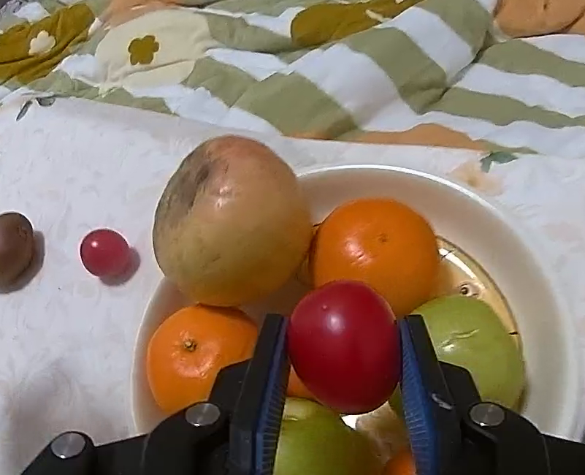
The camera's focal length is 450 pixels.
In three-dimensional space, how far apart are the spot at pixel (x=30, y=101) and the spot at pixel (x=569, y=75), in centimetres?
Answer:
70.6 cm
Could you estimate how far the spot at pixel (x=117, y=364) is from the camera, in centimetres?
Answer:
24.1 cm
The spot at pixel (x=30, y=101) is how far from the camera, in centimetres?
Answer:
45.9 cm
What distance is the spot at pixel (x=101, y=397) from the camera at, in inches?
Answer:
9.1 in
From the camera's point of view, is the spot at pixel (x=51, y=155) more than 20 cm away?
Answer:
Yes
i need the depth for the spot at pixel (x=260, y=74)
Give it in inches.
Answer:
25.8 in
